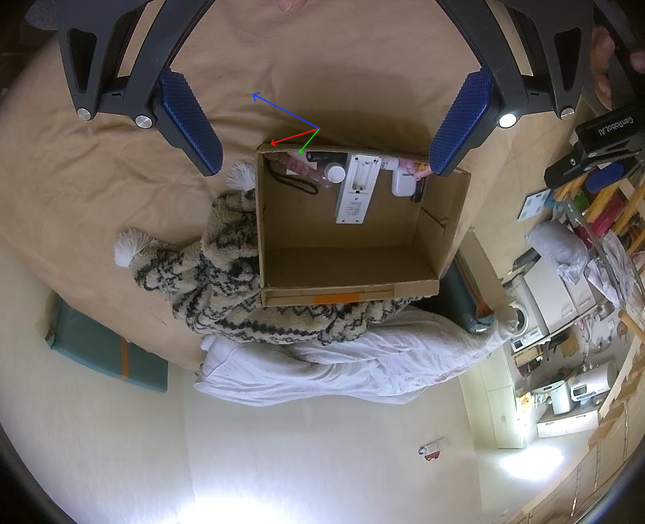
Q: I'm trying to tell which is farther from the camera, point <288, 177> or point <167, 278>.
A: point <167, 278>
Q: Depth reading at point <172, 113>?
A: 6.2 cm
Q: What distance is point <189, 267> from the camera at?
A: 39.1 cm
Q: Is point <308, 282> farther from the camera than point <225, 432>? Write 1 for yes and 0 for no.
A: 0
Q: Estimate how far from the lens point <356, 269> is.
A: 36.0 cm
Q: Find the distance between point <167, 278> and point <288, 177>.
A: 28.3 cm
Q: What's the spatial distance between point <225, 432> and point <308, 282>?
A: 105.1 cm
